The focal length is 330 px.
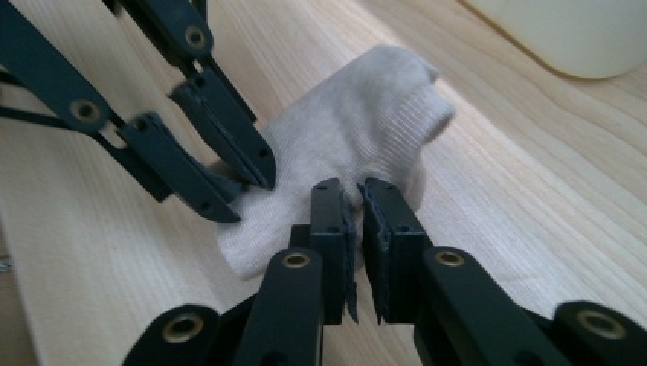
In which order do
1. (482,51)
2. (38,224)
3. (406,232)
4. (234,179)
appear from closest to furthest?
(406,232), (234,179), (38,224), (482,51)

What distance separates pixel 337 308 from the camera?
0.216ft

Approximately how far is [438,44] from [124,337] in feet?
0.61

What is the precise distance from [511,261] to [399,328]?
4.9 centimetres

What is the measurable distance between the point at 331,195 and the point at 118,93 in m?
0.14

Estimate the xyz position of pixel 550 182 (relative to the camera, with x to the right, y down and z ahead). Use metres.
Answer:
(0.092, 0.000, 0.133)

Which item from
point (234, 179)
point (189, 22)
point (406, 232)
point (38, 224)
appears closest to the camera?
point (406, 232)

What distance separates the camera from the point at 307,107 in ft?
0.33

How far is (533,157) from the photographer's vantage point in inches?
5.42

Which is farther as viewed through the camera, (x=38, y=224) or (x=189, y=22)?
(x=38, y=224)

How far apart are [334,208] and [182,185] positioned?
0.148ft

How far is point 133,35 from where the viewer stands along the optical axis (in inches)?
7.12

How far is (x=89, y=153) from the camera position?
151 mm

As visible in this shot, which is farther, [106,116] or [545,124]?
[545,124]

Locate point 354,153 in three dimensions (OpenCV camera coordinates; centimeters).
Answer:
(0.9, -0.8, 9.2)

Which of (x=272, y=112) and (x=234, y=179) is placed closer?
(x=234, y=179)

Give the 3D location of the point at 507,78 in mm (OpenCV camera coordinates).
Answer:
(87, -49, 155)

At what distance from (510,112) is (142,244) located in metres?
0.17

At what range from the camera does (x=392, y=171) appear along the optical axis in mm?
88

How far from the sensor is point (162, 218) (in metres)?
0.14

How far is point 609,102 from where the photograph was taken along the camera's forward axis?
0.15 meters

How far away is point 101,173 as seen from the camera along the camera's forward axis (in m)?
0.15
